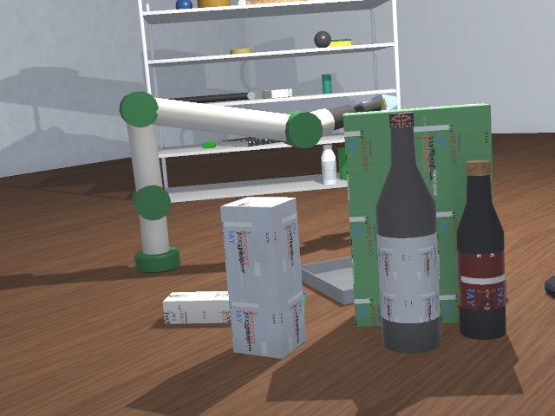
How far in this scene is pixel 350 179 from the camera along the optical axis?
3.135 ft

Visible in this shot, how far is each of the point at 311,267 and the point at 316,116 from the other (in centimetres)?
29.0

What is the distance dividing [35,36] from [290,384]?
3.301m

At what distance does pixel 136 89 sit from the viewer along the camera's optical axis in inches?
164.54

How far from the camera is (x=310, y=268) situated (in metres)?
1.273

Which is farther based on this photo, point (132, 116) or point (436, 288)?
point (132, 116)

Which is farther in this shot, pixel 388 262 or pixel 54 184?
pixel 54 184

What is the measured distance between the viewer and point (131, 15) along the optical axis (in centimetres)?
412.2

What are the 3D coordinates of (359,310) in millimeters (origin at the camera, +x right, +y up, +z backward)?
(116, -145, -987)

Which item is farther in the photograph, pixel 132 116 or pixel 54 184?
pixel 54 184

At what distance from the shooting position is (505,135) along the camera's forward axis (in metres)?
3.699

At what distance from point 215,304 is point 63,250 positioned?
29.14 inches

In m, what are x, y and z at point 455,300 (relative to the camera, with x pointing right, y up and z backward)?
(0.248, -0.129, -0.972)

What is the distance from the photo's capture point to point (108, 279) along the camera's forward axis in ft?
4.474

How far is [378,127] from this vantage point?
3.083 ft

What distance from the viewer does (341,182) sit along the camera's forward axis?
93.18 inches

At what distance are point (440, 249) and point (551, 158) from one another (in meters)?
1.893
